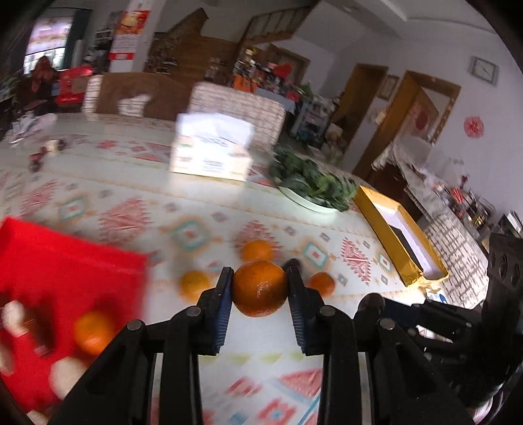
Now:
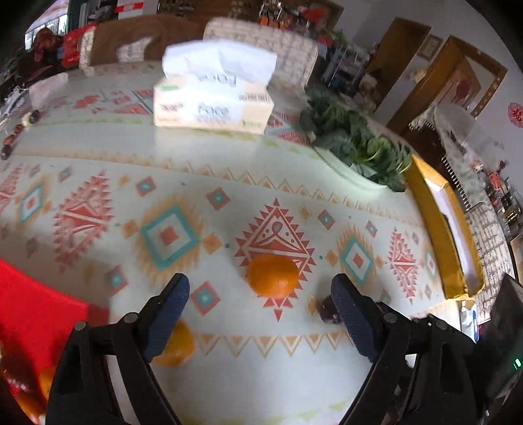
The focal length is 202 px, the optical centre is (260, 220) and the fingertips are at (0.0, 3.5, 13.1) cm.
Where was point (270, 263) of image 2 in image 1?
[255, 252]
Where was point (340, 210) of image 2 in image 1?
[300, 226]
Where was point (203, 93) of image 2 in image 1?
[206, 151]
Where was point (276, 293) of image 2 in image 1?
[261, 267]
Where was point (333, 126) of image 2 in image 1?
[292, 172]
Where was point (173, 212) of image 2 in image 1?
[192, 222]
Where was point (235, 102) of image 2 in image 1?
[226, 158]
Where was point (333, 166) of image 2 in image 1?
[293, 199]
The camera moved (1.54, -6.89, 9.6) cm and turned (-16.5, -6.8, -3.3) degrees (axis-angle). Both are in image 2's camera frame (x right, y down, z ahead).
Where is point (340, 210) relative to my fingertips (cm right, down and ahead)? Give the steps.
Match in image 1: (300, 226)
Lens distortion: small
With the camera's turn undone = (300, 226) rotated by (16.5, 6.8, 3.3) degrees = (329, 169)
Parallax in y = 169 - 210 = -41 px
Pixels from centre = 169 - 220 = -51 px
Depth = (focal length * move down - pixels from centre * move ahead) / parallax = (202 * (-6.89) - (-51) * 9.6) / (-41) = (-1391.78 - (-489.6)) / (-41) = -902.18 / (-41) = 22.0 cm
Right of the camera: about 9.3 cm
Down from the camera: about -1.2 cm
From the fingertips = (right, down, depth) - fingertips = (9.3, -1.2, 22.0) - (0.0, 3.5, 13.1) = (9.3, -4.7, 8.9) cm
Would closing now pinch that exact spot? no
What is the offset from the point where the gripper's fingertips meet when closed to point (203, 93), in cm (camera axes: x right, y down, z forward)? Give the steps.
Match in image 1: (206, 151)
Lens distortion: too large to triangulate
Estimated depth: about 17.7 cm
Right of the camera: about -6.1 cm
Down from the camera: about -13.5 cm
From the fingertips = (right, down, depth) - fingertips = (-6.1, -13.5, 17.7) - (0.0, 3.5, 13.1) = (-6.1, -17.0, 4.6) cm
Would closing now pinch that exact spot? no
